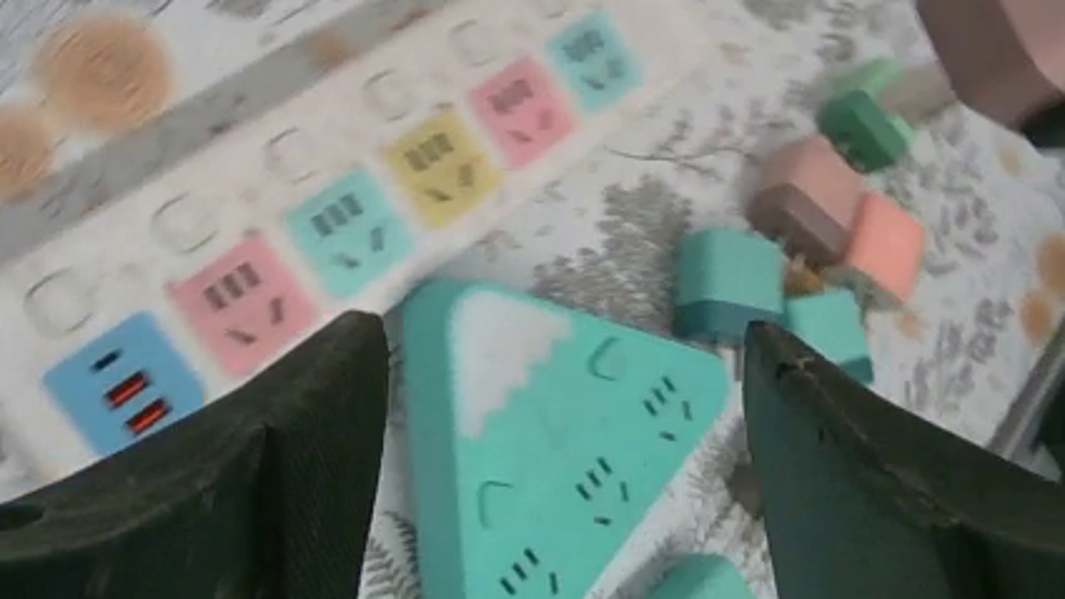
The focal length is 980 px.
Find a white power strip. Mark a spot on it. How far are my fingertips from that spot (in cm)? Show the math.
Where the fingertips would meet: at (562, 336), depth: about 14.9 cm
White power strip: at (316, 211), depth: about 32.4 cm
Forward = object depth - fingertip depth = 32.4 - 14.9 = 17.5 cm
Right of the fingertips: about -8.0 cm
Down from the fingertips: about -1.9 cm
Straight-line distance = sqrt(forward^2 + right^2 + down^2) = sqrt(17.5^2 + (-8.0)^2 + (-1.9)^2) = 19.3 cm
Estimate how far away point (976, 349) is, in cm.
51.6
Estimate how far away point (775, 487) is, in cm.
12.3
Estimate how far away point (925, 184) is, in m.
0.524
